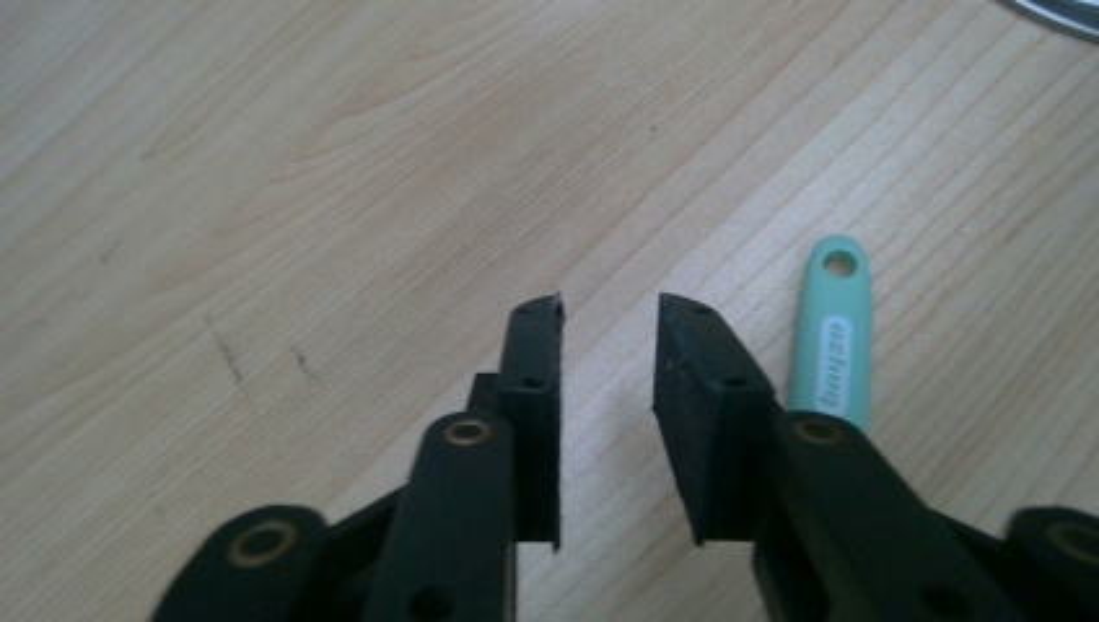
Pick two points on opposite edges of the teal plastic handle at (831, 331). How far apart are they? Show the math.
Actual size ≈ 1.6 cm
Edges: (799, 330), (871, 333)
Size in pixels = √((871 - 799)² + (333 - 330)²) = 72 px
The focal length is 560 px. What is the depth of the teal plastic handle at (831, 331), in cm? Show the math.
Distance from the camera = focal length × actual size / size in pixels = 560 × 1.6 / 72 = 12.4 cm
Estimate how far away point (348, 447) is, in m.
0.166
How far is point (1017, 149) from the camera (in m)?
0.145
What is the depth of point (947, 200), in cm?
14.6
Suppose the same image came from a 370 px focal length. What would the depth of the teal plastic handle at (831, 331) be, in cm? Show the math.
Distance from the camera = focal length × actual size / size in pixels = 370 × 1.6 / 72 = 8.2 cm
